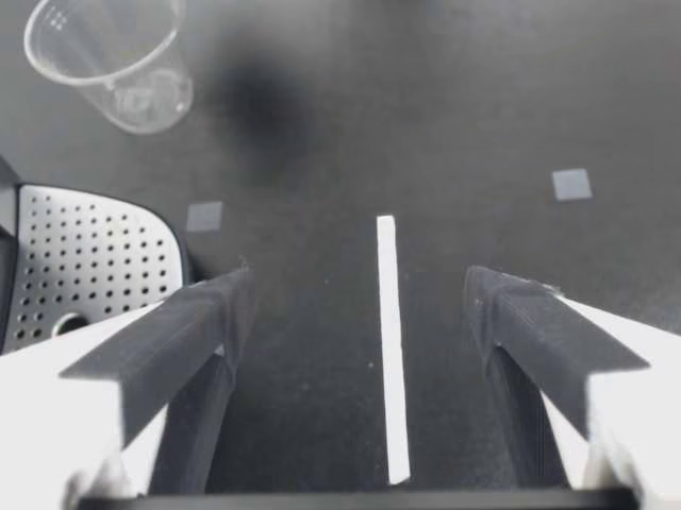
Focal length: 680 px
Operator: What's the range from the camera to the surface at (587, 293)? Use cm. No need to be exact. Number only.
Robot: 34
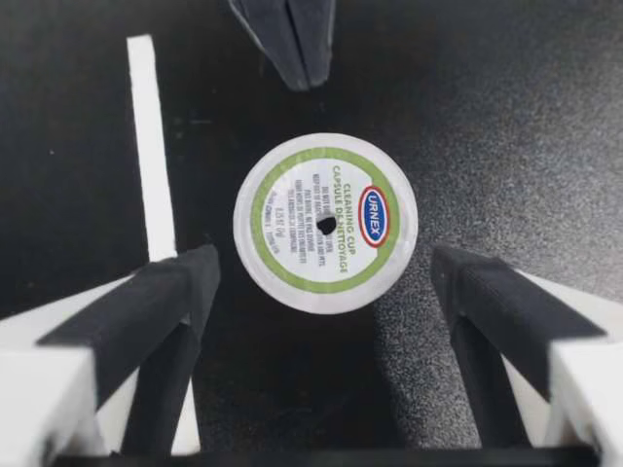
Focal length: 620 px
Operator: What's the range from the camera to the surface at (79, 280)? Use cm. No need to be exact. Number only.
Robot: 20
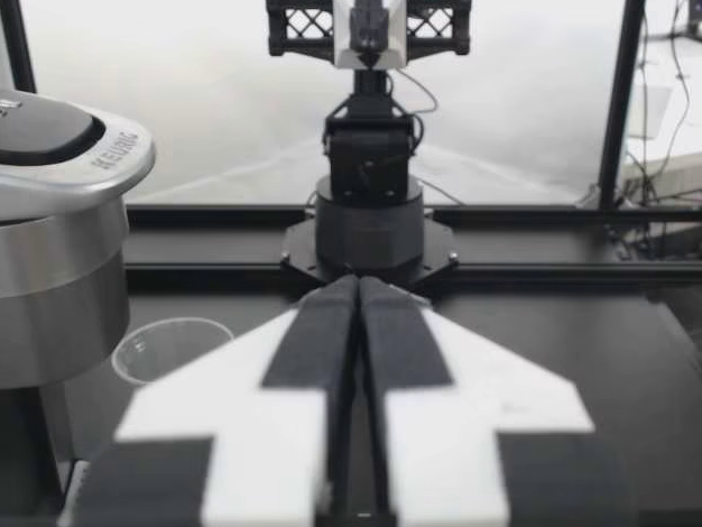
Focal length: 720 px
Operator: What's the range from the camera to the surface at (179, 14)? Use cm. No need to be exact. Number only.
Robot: 88
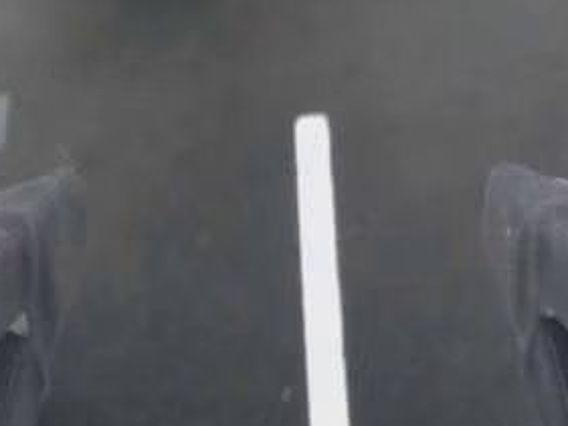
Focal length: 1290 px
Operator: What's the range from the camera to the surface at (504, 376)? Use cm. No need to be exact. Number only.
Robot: 35
